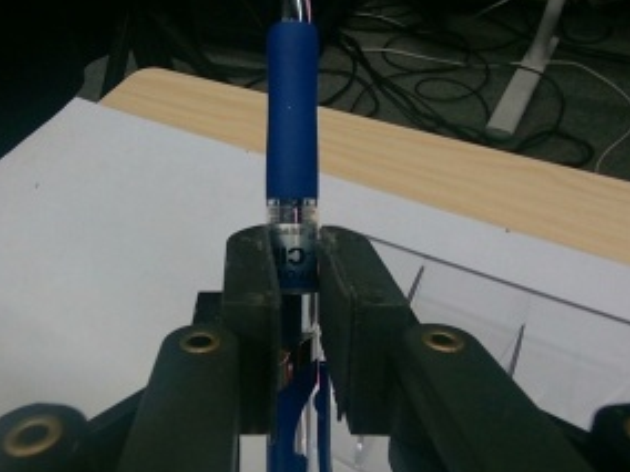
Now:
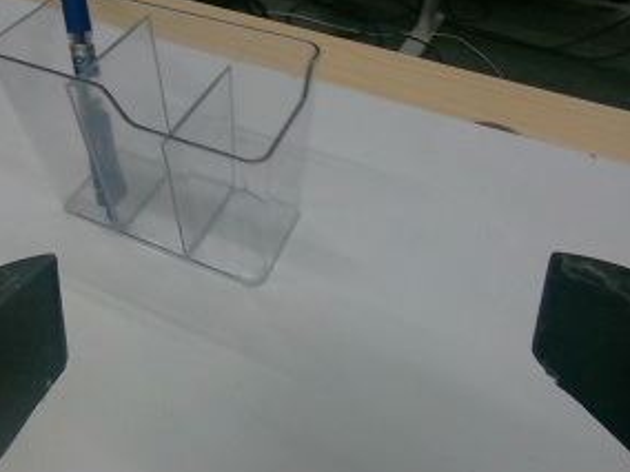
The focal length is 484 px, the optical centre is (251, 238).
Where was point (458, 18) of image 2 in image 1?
[574, 40]
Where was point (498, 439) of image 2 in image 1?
out of view
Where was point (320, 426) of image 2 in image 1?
out of view
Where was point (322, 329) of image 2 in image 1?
out of view
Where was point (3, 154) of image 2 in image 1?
hidden
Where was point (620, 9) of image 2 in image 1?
out of view
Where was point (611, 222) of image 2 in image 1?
out of view
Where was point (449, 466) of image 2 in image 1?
out of view
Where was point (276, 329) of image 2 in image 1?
out of view
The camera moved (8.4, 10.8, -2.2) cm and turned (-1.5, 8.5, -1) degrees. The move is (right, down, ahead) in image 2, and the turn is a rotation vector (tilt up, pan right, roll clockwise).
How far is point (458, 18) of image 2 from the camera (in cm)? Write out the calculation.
Match in image 1: (574, 40)
Lens distortion: small
With the camera's turn undone = (574, 40) rotated by (1.5, -8.5, 1) degrees = (485, 47)
Shift in y = 47 − 18 = 29 px
Pixels from centre = 47 − 238 = -191 px
Depth = (focal length × move down − pixels from centre × move ahead) ÷ shift = (484 × 10.8 − (-191) × (-2.2)) ÷ 29 = (5227.2 − 420.2) ÷ 29 = 4807 ÷ 29 = 165.8 cm
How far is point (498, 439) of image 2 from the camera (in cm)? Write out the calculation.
Match in image 1: out of view, so can't triangulate
Depth by eye ≈ 19.6 cm
